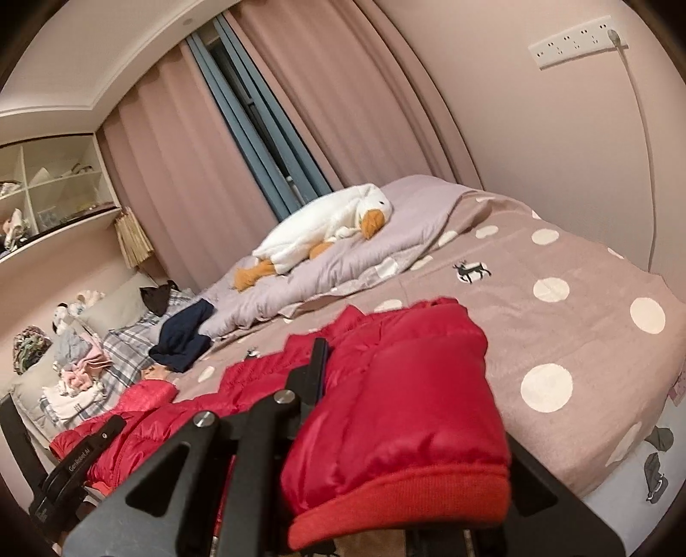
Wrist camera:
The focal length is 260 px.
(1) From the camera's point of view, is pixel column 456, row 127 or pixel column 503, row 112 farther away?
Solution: pixel column 456, row 127
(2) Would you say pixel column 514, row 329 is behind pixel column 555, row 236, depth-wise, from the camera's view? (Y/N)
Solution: N.
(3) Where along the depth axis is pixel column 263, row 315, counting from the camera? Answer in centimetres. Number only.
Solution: 83.0
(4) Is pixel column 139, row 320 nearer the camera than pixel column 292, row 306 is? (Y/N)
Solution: N.
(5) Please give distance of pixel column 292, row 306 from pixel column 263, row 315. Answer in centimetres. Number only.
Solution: 12.5
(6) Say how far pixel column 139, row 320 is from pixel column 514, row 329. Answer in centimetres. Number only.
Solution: 176.2
